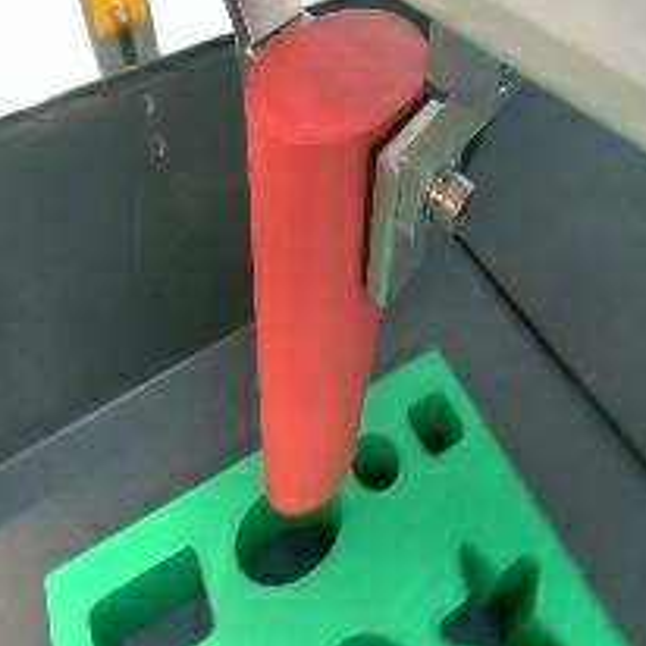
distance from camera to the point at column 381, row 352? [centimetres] about 35.9 cm
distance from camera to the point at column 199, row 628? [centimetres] about 26.4 cm
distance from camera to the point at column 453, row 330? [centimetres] about 37.0 cm
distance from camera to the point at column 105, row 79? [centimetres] about 26.9 cm
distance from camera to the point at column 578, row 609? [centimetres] about 22.8 cm
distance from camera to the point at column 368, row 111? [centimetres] about 10.9 cm
